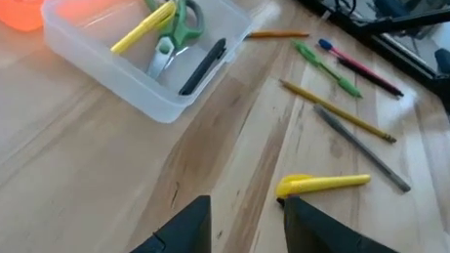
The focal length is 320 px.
In the image, which vertical direction moves the gripper away from the green-handled scissors seen at (177, 32)?
Answer:
down
which way should the yellow marker seen at (298, 184) move sideways to be horizontally centered in the image? one word please.
Answer:
left
Tell me whether the yellow marker seen at (298, 184) is left or right of the green-handled scissors seen at (177, 32) in the image.
Answer:
right
To head to the green-handled scissors seen at (177, 32), should the yellow marker seen at (298, 184) move down or up in the image?
Answer:
up
On screen, relative to the dark pen seen at (212, 54), is the yellow marker seen at (298, 184) up or down?
Answer:
down
Is the dark pen seen at (212, 54) to the right of the yellow marker seen at (298, 184) or to the left of it, in the image?
Answer:
left
Would a 0.39 m advance of the gripper push its fingertips past the spot where they're even with the yellow marker seen at (298, 184)? Return a boolean.
Answer:
true
